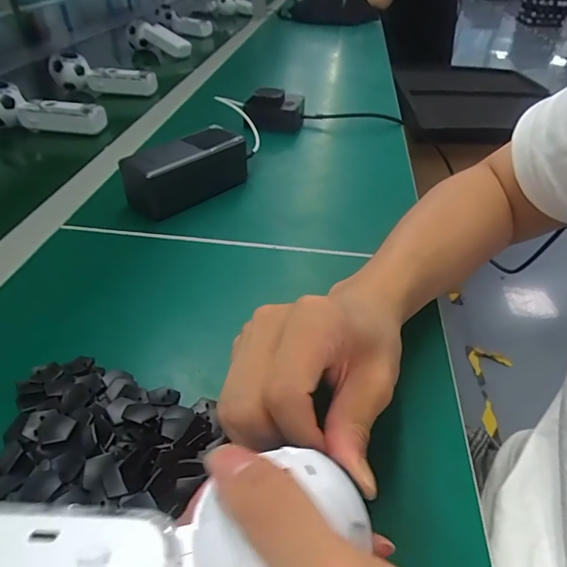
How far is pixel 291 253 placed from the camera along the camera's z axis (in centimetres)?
39.2

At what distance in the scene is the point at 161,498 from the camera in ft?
0.677

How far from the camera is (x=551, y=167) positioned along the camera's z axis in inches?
11.52

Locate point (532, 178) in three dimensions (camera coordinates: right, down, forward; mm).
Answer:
(179, -75, 308)

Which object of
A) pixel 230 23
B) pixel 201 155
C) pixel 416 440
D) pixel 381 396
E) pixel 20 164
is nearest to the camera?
pixel 381 396

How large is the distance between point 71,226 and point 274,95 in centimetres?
34.3

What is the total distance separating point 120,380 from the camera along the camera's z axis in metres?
0.267

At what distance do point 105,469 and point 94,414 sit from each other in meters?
0.037

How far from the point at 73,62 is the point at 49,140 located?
207mm

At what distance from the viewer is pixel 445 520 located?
0.211 m

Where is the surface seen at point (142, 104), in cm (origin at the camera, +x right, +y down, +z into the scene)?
(-26.2, -33.1, 79.0)

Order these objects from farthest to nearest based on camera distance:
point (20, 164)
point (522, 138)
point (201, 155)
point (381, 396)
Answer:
point (20, 164), point (201, 155), point (522, 138), point (381, 396)

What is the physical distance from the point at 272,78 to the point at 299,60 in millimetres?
164

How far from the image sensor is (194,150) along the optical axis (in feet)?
1.416

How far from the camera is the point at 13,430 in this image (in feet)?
0.791

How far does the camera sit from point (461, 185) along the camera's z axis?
1.198 feet

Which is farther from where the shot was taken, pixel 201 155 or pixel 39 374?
pixel 201 155

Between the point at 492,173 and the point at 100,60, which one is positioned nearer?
the point at 492,173

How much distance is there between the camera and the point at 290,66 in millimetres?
1303

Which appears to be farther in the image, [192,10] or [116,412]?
[192,10]

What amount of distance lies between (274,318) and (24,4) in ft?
7.065

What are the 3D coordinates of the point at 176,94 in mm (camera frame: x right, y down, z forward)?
(-182, -321, 726)

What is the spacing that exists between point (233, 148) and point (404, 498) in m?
0.365
